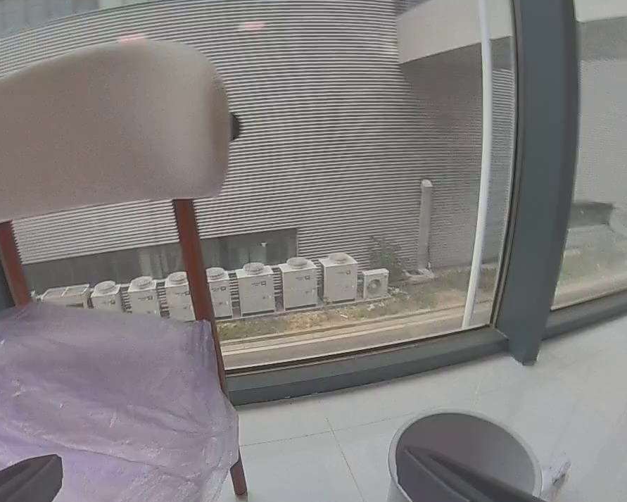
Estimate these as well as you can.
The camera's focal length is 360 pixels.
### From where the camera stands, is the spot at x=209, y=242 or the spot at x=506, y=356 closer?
The spot at x=209, y=242 sits closer.

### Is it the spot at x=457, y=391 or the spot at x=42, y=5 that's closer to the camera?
The spot at x=42, y=5 is in front.

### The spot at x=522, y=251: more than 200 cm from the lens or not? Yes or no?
no

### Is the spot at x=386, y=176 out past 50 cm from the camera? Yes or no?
yes

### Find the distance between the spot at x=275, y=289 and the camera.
It's roughly 92.8 cm from the lens.

